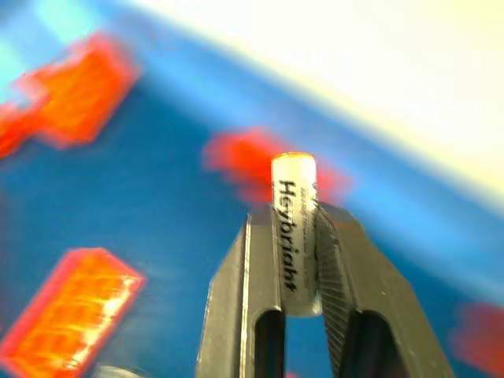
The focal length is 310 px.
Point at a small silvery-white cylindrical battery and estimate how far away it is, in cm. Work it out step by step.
Location: (293, 168)
Opposite edges: (293, 152), (298, 316)
Size in the image = √((298 - 293)² + (316 - 152)²) = 164 px
Actual size ≈ 4.7 cm
Distance = focal length · actual size / size in the image = 310 · 4.7 / 164 = 8.9 cm
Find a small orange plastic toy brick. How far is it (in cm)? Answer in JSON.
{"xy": [64, 327], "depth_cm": 15.5}
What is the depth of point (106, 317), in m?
0.16
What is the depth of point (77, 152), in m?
0.20
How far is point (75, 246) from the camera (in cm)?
17.0
